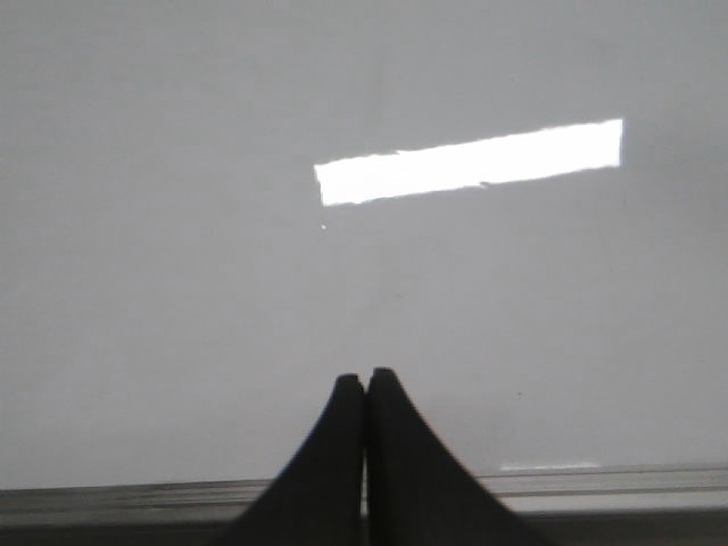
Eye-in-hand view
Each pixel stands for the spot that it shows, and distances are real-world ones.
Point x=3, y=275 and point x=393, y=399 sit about 32.1 cm from each other.
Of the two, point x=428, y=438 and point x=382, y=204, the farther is point x=382, y=204.
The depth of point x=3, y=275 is 33.3 cm.
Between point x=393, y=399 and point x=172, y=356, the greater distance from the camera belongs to point x=172, y=356.
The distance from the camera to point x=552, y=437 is 25.8 cm.
